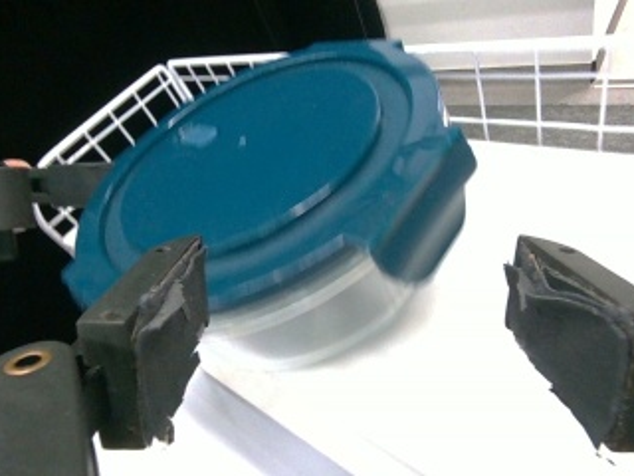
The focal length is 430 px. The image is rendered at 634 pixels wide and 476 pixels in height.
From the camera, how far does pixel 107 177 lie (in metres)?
0.198

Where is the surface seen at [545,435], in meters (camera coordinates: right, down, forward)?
(0.156, 0.134, 0.290)

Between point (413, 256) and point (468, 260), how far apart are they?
12.27 inches

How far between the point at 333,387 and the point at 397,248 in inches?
11.10

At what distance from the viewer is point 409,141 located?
0.139 meters

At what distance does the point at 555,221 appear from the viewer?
0.408 m

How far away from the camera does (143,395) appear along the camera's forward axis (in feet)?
0.225

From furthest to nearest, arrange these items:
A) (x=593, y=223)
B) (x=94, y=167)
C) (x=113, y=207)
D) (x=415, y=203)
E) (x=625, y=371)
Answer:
(x=593, y=223)
(x=94, y=167)
(x=113, y=207)
(x=415, y=203)
(x=625, y=371)

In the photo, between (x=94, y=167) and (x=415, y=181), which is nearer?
(x=415, y=181)

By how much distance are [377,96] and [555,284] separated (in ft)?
0.351

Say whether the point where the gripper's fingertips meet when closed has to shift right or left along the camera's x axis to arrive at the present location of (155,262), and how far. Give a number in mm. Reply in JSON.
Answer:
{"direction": "left", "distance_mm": 41}

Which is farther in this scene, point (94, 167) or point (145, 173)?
point (94, 167)

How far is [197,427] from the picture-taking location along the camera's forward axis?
40.3 centimetres

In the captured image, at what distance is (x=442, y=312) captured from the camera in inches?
15.14

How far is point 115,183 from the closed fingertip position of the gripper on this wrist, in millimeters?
132

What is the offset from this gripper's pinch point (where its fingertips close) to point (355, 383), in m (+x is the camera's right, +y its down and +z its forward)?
(0.023, 0.118, 0.254)

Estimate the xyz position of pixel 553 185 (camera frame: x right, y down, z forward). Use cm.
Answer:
(24.2, -5.4, 43.6)

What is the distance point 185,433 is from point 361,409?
174 mm

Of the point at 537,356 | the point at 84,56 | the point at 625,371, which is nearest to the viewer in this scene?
the point at 625,371

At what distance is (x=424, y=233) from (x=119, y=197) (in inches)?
5.27

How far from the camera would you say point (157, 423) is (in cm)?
7.3

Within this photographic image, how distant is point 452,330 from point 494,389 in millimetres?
61

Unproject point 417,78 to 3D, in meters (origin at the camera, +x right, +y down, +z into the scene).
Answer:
(0.037, -0.060, 0.161)

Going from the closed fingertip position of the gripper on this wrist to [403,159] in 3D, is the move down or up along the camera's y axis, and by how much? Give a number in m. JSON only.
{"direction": "up", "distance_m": 0.031}

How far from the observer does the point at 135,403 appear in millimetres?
68

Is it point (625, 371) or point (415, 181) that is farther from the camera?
point (415, 181)

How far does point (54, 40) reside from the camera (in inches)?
33.27
